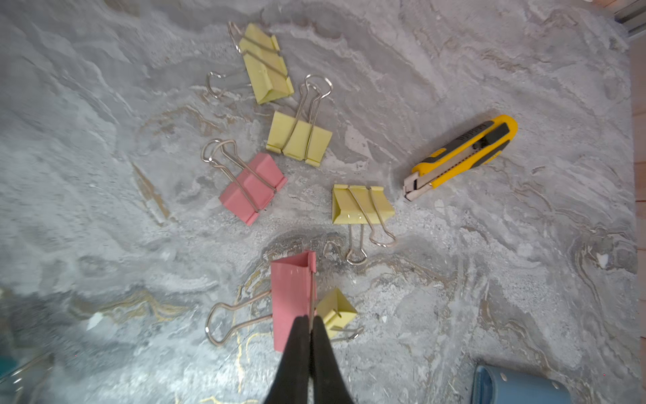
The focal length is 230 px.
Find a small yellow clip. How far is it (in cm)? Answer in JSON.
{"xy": [335, 310], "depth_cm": 18.0}
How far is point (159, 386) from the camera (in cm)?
17.7
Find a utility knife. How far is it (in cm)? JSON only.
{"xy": [461, 157], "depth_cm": 23.3}
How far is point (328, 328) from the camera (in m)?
0.181
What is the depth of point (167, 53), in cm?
19.4
